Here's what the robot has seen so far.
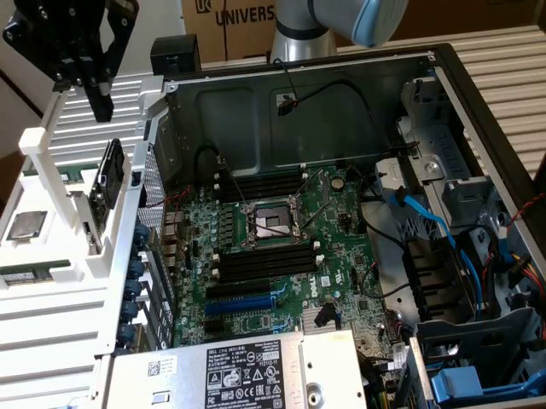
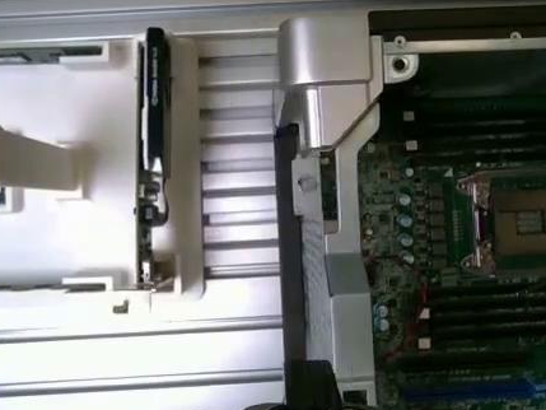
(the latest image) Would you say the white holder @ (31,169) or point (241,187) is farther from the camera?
point (241,187)

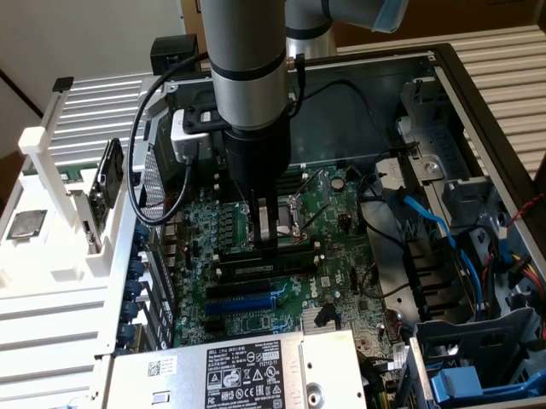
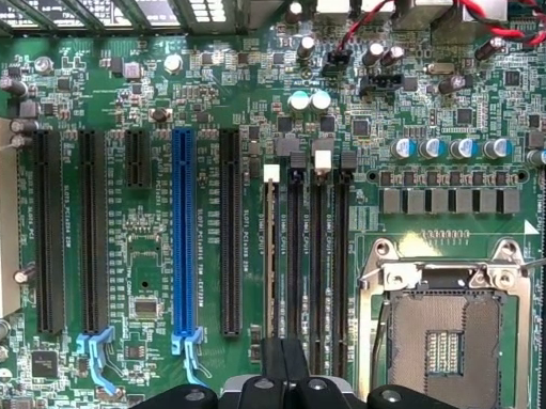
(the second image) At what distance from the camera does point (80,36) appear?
14.9 inches

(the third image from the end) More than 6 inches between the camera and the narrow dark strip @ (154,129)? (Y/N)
Y

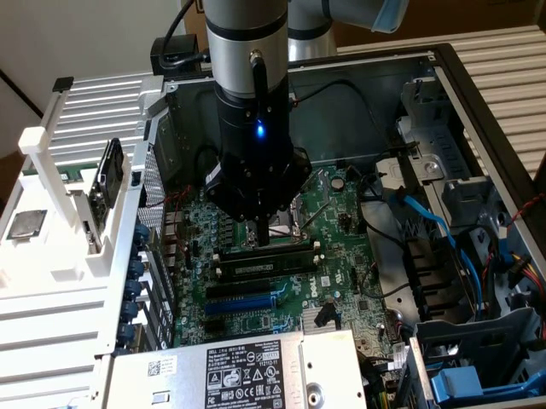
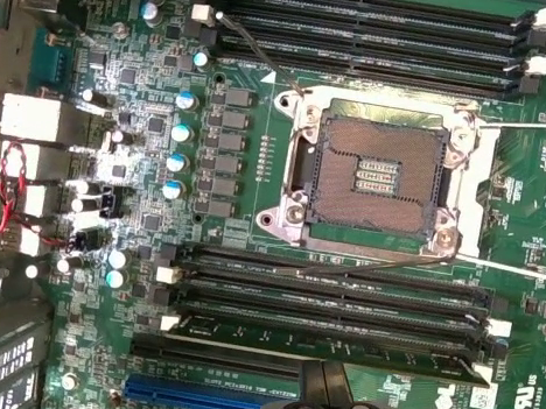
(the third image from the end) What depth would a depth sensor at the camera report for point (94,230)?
7.2 inches

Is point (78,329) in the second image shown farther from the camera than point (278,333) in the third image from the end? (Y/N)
Y

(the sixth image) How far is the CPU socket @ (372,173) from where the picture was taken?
8.4 inches

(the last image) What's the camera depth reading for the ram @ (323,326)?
8.6 inches

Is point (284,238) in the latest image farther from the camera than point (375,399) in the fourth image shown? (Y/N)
Y

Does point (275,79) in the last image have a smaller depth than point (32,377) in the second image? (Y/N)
Y

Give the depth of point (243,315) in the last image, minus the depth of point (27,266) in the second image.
-5.7 inches

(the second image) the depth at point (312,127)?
8.6 inches

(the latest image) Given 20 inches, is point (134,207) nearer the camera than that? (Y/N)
Y

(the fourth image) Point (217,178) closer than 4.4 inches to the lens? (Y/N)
N

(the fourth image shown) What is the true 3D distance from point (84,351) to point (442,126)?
7.3 inches

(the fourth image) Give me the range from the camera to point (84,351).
7.0 inches

